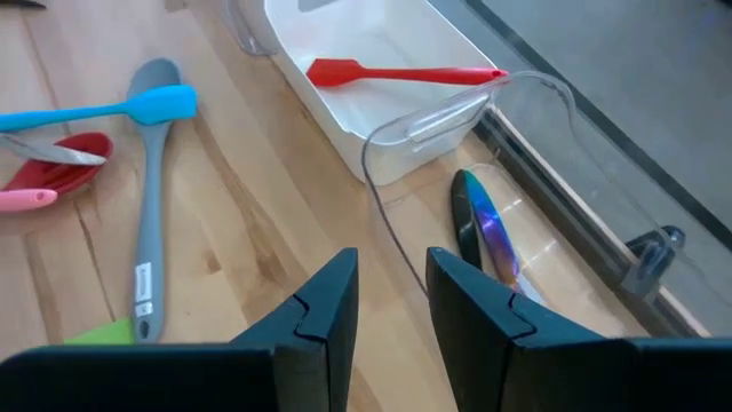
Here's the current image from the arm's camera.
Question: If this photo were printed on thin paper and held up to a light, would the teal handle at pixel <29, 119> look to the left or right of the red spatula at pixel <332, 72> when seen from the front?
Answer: Left.

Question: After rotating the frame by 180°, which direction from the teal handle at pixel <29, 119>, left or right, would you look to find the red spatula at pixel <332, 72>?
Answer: Left.

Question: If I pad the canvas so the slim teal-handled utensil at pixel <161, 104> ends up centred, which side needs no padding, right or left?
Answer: Right.

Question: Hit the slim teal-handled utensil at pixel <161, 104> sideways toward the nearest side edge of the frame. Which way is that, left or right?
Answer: Left.

